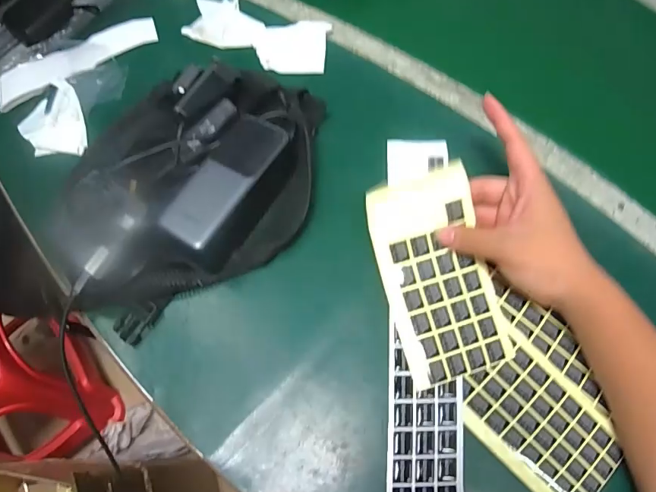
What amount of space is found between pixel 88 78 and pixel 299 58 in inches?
11.02

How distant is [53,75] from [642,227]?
72.8cm

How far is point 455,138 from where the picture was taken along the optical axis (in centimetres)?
43.2

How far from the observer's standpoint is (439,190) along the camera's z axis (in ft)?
1.32

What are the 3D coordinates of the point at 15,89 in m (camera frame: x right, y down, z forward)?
(-0.436, -0.214, 0.518)

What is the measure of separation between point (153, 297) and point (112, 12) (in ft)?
1.56

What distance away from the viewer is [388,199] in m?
0.40

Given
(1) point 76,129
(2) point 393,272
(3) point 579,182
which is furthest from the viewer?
(1) point 76,129

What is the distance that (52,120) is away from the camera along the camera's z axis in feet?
1.62

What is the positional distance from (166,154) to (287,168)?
4.65 inches

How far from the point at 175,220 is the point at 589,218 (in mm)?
367

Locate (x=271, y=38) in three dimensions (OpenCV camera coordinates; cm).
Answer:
(-6.7, -24.4, 51.3)

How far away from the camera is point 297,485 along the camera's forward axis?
12.53 inches

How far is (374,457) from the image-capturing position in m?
0.33

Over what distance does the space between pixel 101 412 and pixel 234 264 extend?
85.7cm

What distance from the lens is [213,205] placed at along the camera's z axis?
36.6 cm

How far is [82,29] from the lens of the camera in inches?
22.25

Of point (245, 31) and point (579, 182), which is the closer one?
point (579, 182)

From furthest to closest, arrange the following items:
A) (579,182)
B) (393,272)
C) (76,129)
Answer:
(76,129)
(579,182)
(393,272)

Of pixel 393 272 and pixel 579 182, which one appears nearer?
pixel 393 272

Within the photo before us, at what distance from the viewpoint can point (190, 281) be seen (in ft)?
1.26

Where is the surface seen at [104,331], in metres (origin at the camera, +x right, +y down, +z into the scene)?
(-0.198, 0.076, 0.378)
